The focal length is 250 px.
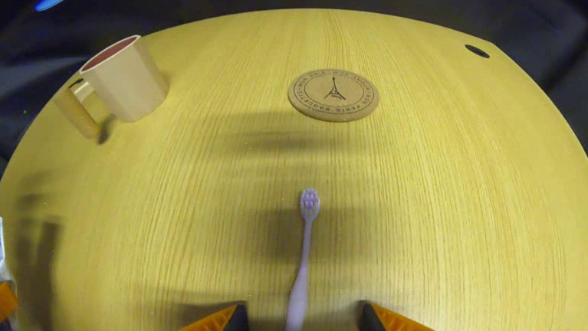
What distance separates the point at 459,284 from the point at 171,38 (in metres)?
0.60

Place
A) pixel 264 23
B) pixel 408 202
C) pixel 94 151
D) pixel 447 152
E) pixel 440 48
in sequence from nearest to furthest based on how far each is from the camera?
pixel 408 202 < pixel 447 152 < pixel 94 151 < pixel 440 48 < pixel 264 23

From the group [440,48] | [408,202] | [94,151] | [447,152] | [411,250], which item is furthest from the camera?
[440,48]

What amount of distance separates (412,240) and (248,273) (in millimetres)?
113

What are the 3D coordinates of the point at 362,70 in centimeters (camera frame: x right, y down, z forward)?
(7.9, -13.1, 26.7)

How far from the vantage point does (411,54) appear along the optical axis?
0.30 m

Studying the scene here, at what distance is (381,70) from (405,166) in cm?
15.6

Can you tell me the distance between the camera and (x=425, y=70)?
0.896ft

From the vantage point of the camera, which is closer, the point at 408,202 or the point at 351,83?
the point at 408,202

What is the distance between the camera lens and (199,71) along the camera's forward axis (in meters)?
0.28

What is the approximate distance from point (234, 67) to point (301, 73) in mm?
88

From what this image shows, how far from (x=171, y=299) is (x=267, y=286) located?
0.231ft

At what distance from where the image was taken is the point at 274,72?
0.27 metres

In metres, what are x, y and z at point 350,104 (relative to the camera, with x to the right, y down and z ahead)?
(0.053, -0.067, 0.225)

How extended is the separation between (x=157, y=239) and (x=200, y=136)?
0.11 meters

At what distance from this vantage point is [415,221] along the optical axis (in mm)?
156

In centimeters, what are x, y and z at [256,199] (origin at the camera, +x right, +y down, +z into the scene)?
(-2.7, 2.7, 17.3)

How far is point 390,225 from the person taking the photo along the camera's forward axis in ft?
0.51

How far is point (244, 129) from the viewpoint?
0.701ft

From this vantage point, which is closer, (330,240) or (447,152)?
(330,240)

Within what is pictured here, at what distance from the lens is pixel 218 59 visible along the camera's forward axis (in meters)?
0.30

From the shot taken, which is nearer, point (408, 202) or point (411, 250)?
point (411, 250)

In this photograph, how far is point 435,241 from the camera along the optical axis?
0.479 feet
